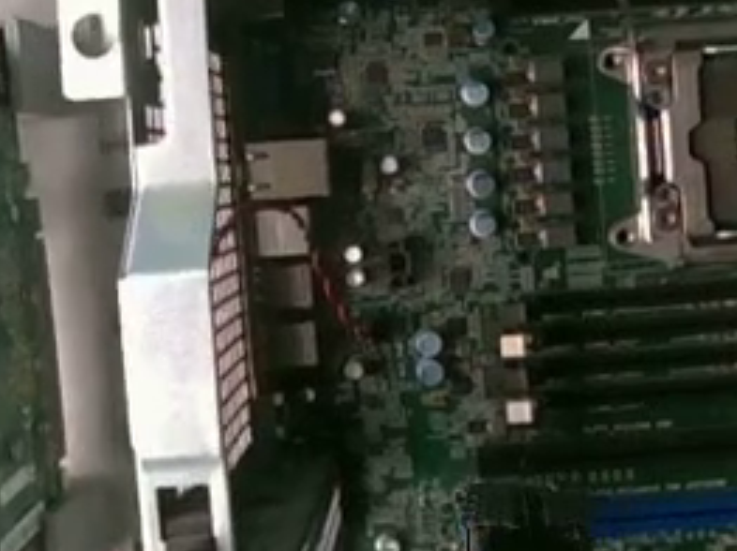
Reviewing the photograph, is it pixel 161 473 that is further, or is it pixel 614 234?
pixel 614 234

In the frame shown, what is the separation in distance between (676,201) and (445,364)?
9.0cm

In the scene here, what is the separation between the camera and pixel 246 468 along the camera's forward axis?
1.048 feet

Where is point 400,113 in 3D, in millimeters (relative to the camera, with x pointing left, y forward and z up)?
(-11, 351, 52)

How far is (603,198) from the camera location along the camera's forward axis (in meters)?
0.349

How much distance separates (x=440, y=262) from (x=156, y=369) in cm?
15.9

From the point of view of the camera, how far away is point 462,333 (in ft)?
1.167

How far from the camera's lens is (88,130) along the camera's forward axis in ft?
1.227

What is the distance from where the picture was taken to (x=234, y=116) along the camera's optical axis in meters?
0.325

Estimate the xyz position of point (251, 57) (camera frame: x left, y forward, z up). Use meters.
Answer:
(0.036, 0.342, 0.068)

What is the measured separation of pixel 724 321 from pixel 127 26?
0.710ft

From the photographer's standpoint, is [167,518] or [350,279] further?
[350,279]

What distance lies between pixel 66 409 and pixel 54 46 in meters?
0.119

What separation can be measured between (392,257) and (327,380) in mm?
45

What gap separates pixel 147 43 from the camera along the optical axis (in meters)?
0.222

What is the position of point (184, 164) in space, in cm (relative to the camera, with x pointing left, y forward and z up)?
(3.6, 22.1, 2.2)

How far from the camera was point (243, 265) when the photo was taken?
1.056 ft

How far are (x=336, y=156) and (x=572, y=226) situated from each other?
7.8cm

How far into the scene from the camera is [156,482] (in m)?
0.212

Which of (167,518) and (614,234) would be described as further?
(614,234)

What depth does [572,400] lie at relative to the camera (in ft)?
1.164
